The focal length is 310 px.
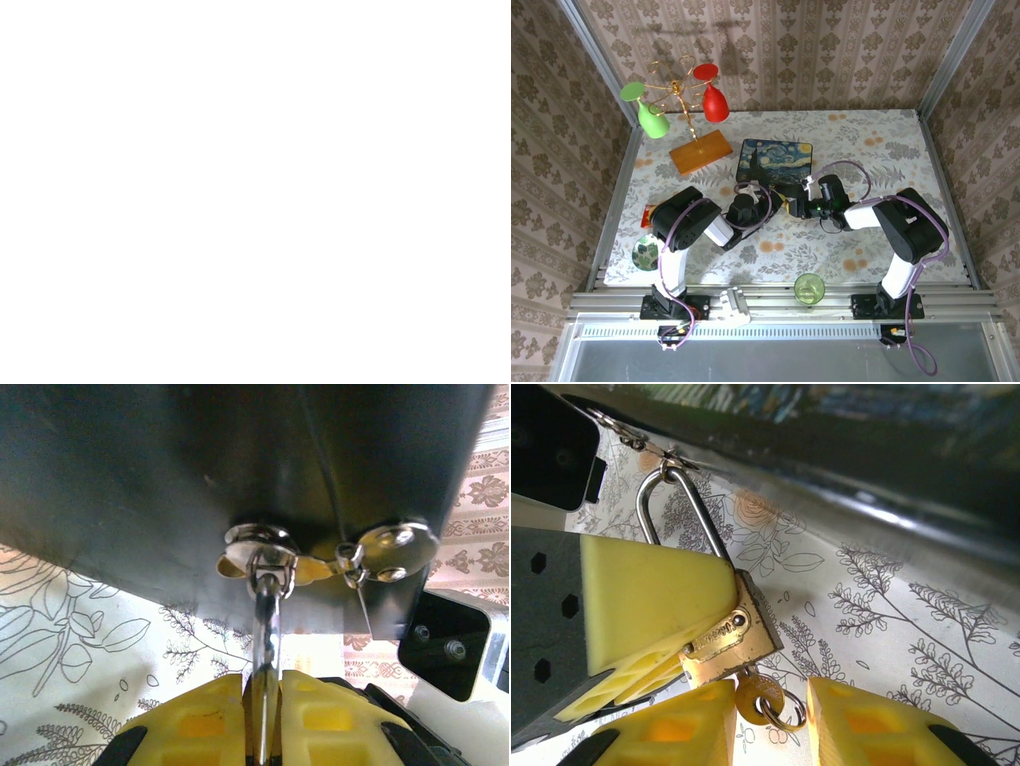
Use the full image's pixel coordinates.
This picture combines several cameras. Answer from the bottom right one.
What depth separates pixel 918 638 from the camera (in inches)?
3.78

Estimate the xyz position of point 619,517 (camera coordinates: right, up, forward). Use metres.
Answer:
(-0.128, 0.049, 0.266)

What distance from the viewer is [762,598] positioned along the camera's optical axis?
140mm

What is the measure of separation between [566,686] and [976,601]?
4.29 inches

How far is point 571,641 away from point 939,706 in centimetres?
9.9

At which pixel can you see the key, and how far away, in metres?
(756, 692), 0.087 metres

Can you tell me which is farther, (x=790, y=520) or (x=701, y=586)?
(x=790, y=520)

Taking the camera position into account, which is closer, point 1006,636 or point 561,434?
point 1006,636

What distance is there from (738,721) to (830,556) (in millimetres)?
80

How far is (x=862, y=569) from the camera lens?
0.11 meters

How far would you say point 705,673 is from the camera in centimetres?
8.7

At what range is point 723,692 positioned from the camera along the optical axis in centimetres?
7.9

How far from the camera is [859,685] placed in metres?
0.10

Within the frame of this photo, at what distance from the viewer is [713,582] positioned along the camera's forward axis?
84mm

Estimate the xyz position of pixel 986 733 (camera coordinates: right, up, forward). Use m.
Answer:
(0.057, -0.042, 0.080)

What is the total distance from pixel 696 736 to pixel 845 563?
0.264 ft

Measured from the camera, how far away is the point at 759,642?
0.08m

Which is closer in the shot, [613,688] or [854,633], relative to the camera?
[613,688]
